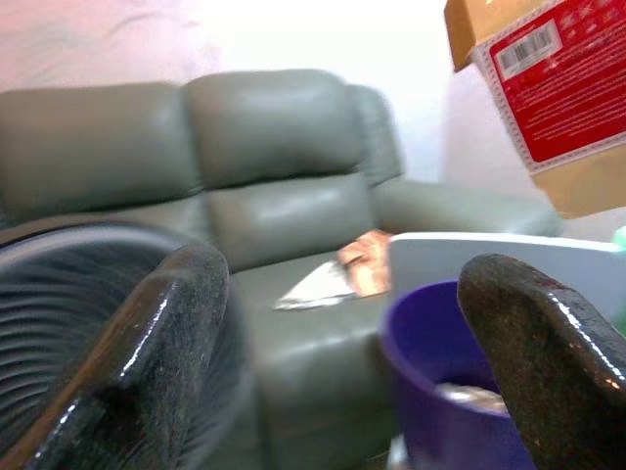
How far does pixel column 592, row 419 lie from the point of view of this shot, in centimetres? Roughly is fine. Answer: About 6 cm.
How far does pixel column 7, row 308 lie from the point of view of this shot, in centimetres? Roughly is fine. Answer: About 27 cm.
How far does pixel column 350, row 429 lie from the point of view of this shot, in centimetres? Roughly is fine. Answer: About 83 cm.
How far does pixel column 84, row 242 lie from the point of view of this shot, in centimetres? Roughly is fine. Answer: About 29 cm.
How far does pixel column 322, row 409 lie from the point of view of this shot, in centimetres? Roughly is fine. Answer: About 79 cm.
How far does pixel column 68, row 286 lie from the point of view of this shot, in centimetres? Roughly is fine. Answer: About 29 cm.
